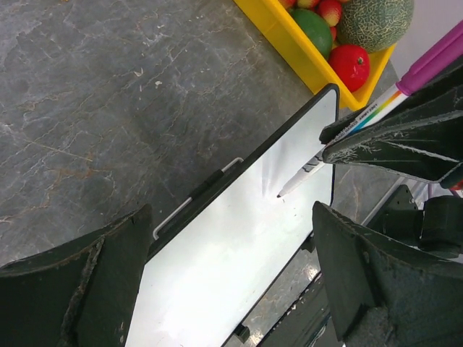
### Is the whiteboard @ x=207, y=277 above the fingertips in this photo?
No

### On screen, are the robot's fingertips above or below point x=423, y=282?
Above

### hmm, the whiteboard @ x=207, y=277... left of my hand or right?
Left

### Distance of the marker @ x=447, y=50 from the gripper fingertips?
Around 13.2cm

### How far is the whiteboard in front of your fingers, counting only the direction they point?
Around 0.6cm

